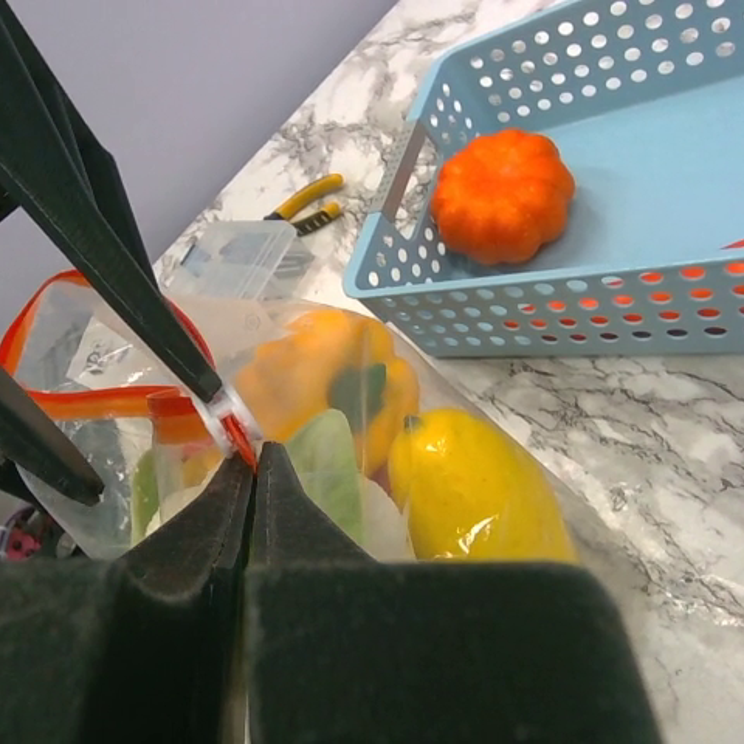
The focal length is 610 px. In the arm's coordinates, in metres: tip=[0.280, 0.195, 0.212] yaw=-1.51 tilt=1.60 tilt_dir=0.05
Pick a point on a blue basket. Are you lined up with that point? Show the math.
Blue basket: pixel (651, 93)
Where the gripper would land if lowered straight down: (261, 455)
Gap right in the picture ≈ 0.166 m
Gap up in the picture ≈ 0.302 m
Picture right, in the arm's axes = (cos(yaw), sin(yaw)) = (cos(-1.51), sin(-1.51)) = (0.061, -0.998)
Picture up, in the arm's axes = (-sin(yaw), cos(yaw)) = (0.998, 0.061)
Move = gap right × picture right + gap up × picture up = 0.166 × (0.061, -0.998) + 0.302 × (0.998, 0.061) = (0.312, -0.147) m
New position = tip + move = (0.280, 0.195) + (0.312, -0.147) = (0.592, 0.048) m
Distance to move = √(0.312² + (-0.147)²) = 0.345 m
Lined up (within 0.02 m)? 0.345 ≥ 0.02, so no
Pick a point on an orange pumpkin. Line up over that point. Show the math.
Orange pumpkin: pixel (504, 192)
Where the gripper would land if lowered straight down: (261, 455)
Gap right in the picture ≈ 0.066 m
Gap up in the picture ≈ 0.229 m
Picture right, in the arm's axes = (cos(yaw), sin(yaw)) = (cos(-1.51), sin(-1.51)) = (0.061, -0.998)
Picture up, in the arm's axes = (-sin(yaw), cos(yaw)) = (0.998, 0.061)
Move = gap right × picture right + gap up × picture up = 0.066 × (0.061, -0.998) + 0.229 × (0.998, 0.061) = (0.233, -0.052) m
New position = tip + move = (0.280, 0.195) + (0.233, -0.052) = (0.513, 0.143) m
Distance to move = √(0.233² + (-0.052)²) = 0.239 m
Lined up before moving (within 0.02 m)? 0.239 ≥ 0.02, so no
